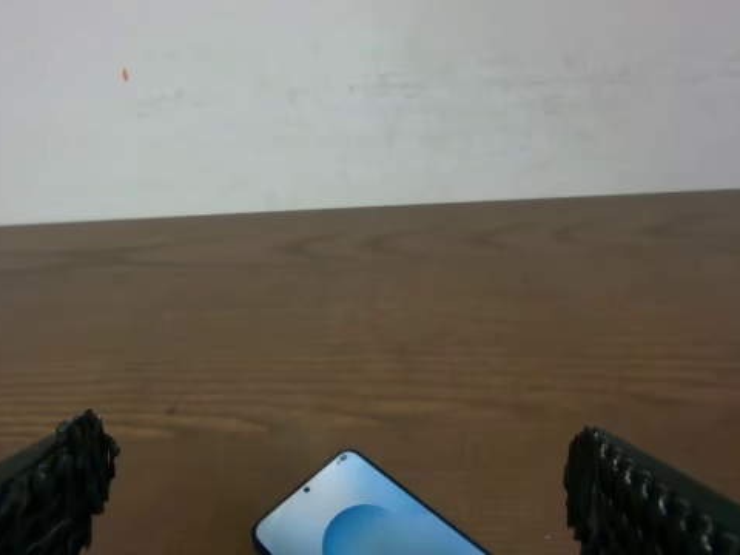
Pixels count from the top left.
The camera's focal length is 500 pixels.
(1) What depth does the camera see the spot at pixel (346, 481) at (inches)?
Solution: 10.6 inches
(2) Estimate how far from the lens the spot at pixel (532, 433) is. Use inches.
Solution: 12.4 inches
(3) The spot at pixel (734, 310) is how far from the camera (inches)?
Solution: 16.9 inches
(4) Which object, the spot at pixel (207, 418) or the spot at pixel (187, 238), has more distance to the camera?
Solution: The spot at pixel (187, 238)
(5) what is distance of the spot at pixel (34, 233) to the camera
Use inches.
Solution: 22.0 inches
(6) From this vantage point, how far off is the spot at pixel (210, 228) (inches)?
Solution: 22.4 inches
